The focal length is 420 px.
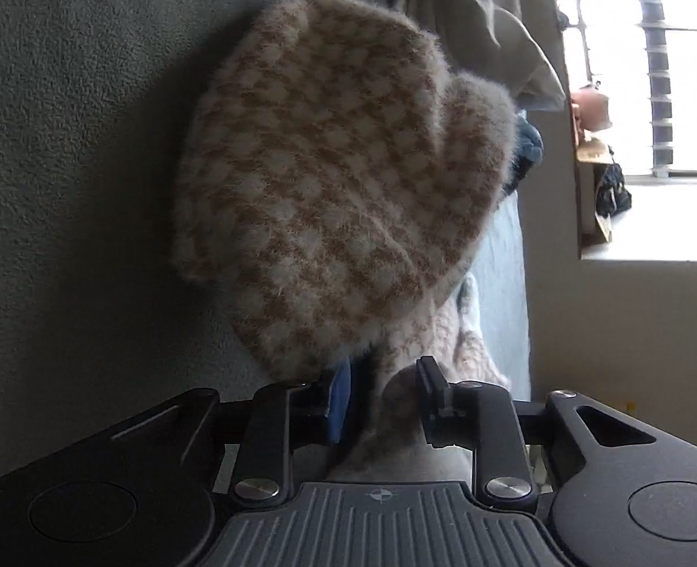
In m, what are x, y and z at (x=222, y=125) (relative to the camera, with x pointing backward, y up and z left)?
(-0.125, 0.049, 0.041)

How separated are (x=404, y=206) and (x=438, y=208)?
0.014m

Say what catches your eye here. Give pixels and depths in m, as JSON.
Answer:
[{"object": "fuzzy beige-and-white houndstooth sweater", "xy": [336, 175], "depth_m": 0.136}, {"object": "grey bedspread", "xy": [69, 147], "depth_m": 0.102}, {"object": "grey cloth", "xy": [484, 5], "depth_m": 0.321}]

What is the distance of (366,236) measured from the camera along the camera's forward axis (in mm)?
135

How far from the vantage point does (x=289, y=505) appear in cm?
6.3

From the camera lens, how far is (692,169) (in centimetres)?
159.7

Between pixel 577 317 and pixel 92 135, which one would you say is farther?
pixel 577 317

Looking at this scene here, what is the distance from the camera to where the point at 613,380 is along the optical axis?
5.411ft

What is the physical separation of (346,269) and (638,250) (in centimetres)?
169.7

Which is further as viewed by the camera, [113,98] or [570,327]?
[570,327]

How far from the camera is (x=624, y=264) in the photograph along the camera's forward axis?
137.7 centimetres

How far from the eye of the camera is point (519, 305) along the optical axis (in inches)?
32.70

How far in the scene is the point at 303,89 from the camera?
0.137m

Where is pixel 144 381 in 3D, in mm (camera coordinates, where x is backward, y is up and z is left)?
(-128, -33, 68)

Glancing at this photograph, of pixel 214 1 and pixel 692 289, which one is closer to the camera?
pixel 214 1

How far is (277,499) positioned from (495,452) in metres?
0.041

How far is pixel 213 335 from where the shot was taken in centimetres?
15.7

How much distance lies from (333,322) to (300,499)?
0.071 meters
